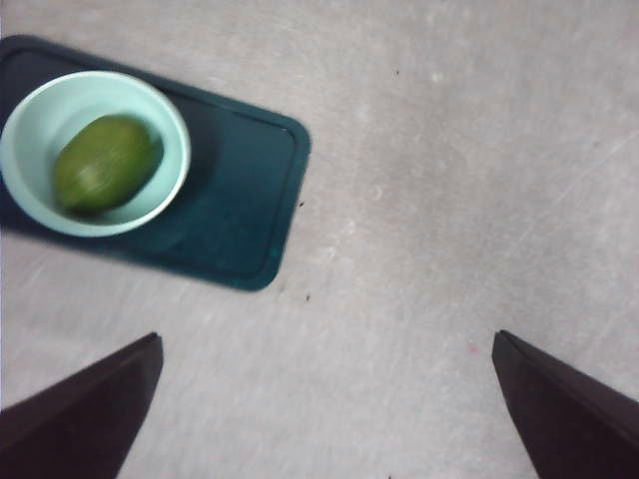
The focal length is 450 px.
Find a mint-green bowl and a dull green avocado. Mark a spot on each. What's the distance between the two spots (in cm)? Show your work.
Mint-green bowl: at (56, 110), depth: about 33.7 cm
Dull green avocado: at (103, 167), depth: about 32.4 cm
Gap across the image: about 6.1 cm
Depth gap = 33.7 - 32.4 = 1.3 cm
Distance = sqrt(gap across the image^2 + depth gap^2) = sqrt(6.1^2 + 1.3^2) = 6.2 cm
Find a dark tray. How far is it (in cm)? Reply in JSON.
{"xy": [223, 230], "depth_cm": 38.4}
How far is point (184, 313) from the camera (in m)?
0.37
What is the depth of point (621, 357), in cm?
44.7
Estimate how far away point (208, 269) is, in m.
0.38
